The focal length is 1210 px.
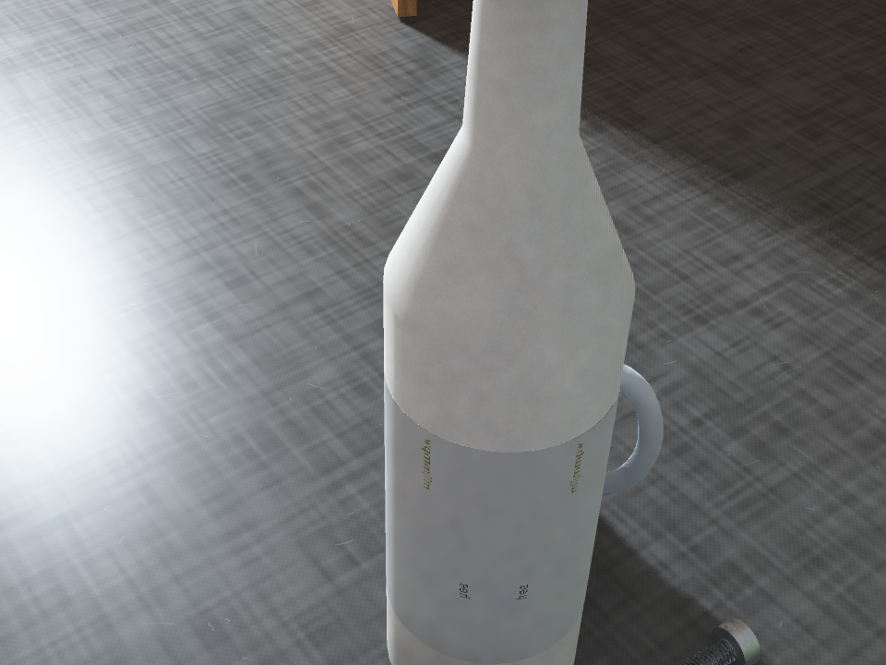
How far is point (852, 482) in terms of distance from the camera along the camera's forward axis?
0.558 metres

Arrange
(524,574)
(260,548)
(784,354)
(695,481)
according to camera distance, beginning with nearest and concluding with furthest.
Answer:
(524,574) < (260,548) < (695,481) < (784,354)

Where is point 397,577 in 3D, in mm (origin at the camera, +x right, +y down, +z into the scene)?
(-16, 87, 433)

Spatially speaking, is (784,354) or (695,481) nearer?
(695,481)

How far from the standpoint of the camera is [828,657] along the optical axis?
0.487m

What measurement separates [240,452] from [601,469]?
222 millimetres

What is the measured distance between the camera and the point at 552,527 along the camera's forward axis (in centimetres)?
39.1

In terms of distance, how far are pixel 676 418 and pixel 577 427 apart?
0.234 metres

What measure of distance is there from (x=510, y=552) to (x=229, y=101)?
0.490 m

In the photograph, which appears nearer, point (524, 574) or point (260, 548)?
point (524, 574)

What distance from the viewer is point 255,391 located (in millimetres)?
594

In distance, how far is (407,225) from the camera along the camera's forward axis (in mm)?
358

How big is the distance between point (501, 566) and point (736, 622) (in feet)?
0.425

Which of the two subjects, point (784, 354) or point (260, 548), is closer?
point (260, 548)

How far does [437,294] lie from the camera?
0.340 meters

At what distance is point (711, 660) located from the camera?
46.9 cm

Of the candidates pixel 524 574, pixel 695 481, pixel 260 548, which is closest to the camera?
pixel 524 574

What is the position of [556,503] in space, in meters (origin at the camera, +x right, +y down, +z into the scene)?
(0.036, 0.054, 0.383)

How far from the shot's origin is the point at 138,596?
50.1 centimetres

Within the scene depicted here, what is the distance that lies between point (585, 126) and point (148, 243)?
29.0cm

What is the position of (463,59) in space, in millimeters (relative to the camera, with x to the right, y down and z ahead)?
(14, -191, 848)

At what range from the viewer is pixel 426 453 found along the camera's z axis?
1.228 feet

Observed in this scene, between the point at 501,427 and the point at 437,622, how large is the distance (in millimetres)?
105
